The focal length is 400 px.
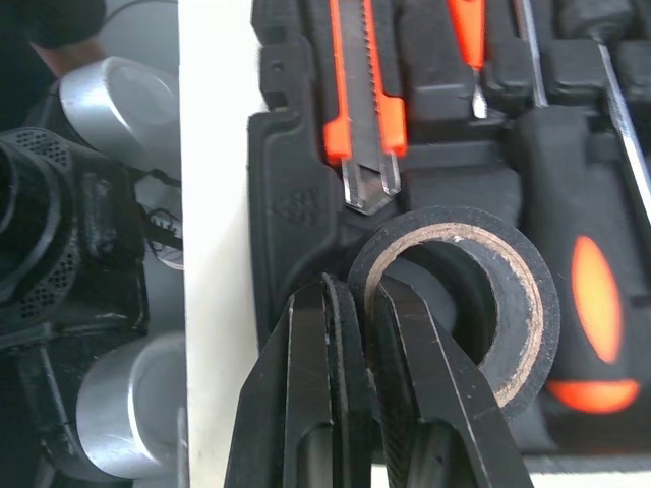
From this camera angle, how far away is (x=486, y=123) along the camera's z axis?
0.144m

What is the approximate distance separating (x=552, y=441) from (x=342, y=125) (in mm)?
116

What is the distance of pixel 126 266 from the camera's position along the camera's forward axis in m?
0.265

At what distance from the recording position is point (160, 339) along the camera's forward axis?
0.871 feet

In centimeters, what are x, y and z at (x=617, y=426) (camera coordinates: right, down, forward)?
(8.1, 5.0, 10.8)

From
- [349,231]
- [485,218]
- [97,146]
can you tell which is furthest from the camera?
[97,146]

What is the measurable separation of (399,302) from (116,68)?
343 mm

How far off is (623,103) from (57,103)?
362 mm

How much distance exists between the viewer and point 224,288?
0.125 metres

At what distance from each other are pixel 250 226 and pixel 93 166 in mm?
193

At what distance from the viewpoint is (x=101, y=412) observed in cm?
23.0

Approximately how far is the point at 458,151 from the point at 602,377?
87 mm

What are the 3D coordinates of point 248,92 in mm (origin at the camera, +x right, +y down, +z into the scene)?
(-28, -56, 144)

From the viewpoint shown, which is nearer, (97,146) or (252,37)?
(252,37)

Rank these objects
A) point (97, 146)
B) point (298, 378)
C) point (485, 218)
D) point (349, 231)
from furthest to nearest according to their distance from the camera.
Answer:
point (97, 146)
point (349, 231)
point (485, 218)
point (298, 378)

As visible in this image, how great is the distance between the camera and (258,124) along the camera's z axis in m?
0.131

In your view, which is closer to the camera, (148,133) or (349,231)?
(349,231)

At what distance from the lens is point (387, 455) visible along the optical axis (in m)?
0.068

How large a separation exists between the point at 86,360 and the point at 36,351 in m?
0.028

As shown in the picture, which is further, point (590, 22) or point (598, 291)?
point (590, 22)

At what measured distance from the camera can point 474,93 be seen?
140 millimetres

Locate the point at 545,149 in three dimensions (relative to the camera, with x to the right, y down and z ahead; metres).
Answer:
(0.071, -0.031, 0.127)

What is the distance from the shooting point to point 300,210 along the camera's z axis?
128mm
